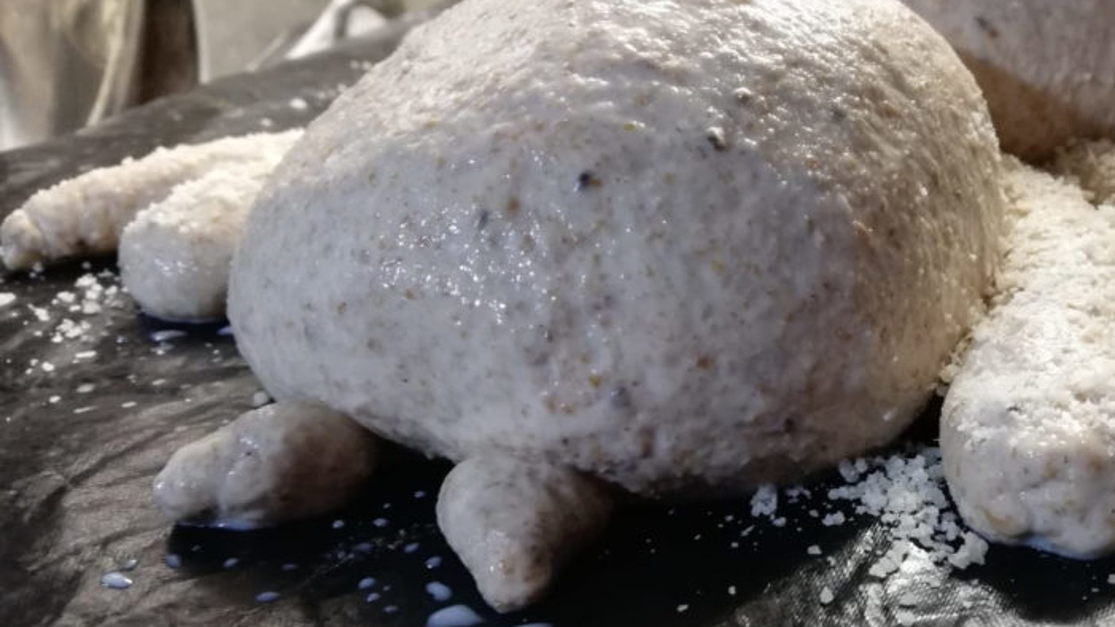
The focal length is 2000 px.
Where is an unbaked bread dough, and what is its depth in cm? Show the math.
Pixel: (633, 225)
Edge pixels: (236, 282), (999, 172)
Apparent size = √((999 - 236)² + (282 - 172)²) = 771 px
Real size ≈ 10.6 cm
Distance = focal length · real size / apparent size = 2000 · 10.6 / 771 = 27.5 cm
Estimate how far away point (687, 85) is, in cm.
27.5
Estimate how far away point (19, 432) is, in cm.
31.3
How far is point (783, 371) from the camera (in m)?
0.273
